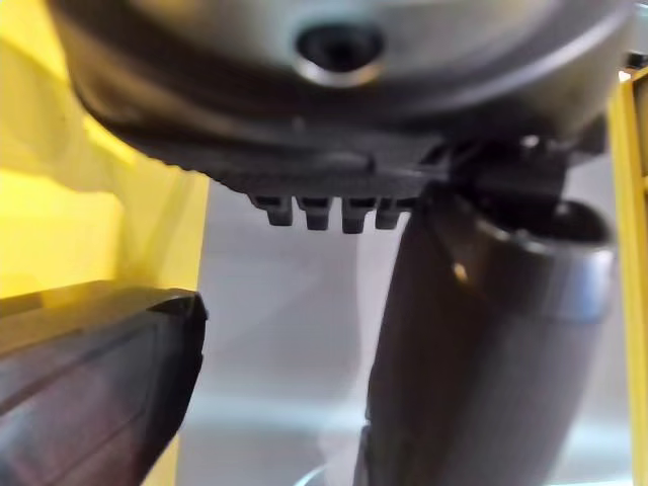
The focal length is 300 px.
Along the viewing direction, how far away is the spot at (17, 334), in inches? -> 4.7
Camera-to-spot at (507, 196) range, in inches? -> 2.1
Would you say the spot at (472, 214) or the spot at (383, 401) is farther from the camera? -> spot at (383, 401)
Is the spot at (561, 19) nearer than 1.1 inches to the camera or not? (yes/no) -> No.
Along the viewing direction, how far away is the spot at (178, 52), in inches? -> 1.6
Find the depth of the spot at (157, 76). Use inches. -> 1.7
